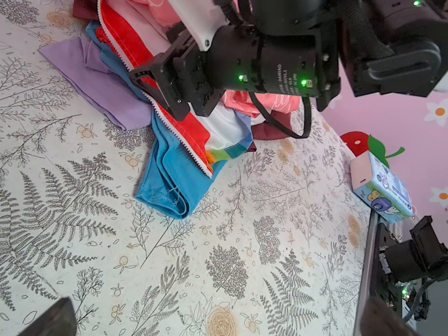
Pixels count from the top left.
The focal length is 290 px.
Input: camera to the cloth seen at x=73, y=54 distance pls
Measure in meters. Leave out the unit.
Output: 0.372
